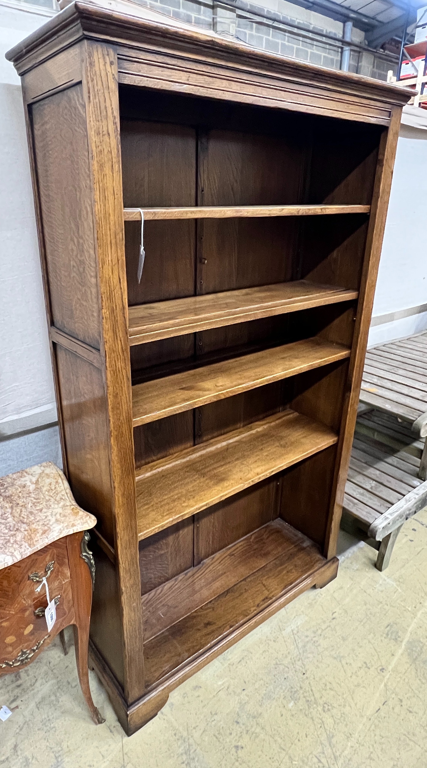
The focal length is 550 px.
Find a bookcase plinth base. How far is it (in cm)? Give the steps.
Pixel: (193, 666)
Endpoints: (114, 707), (338, 562)
Apparent size = sqrt((338 - 114)**2 + (707 - 562)**2) = 267 px
Real size ~ 77.8 cm
Depth = focal length * real size / apparent size = 550 * 77.8 / 267 = 160.3 cm
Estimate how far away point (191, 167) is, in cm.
145.2
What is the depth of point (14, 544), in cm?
120.8
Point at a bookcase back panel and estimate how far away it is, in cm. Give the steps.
Pixel: (239, 260)
Endpoints: (209, 598), (247, 107)
Apparent size = sqrt((247 - 209)**2 + (598 - 107)**2) = 492 px
Real size ~ 149.0 cm
Depth = focal length * real size / apparent size = 550 * 149.0 / 492 = 166.6 cm
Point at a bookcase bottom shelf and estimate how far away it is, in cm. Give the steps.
Pixel: (216, 610)
Endpoints: (110, 696), (306, 537)
Apparent size = sqrt((306 - 110)**2 + (696 - 537)**2) = 252 px
Real size ~ 84.1 cm
Depth = focal length * real size / apparent size = 550 * 84.1 / 252 = 183.6 cm
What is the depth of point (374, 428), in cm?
257.0
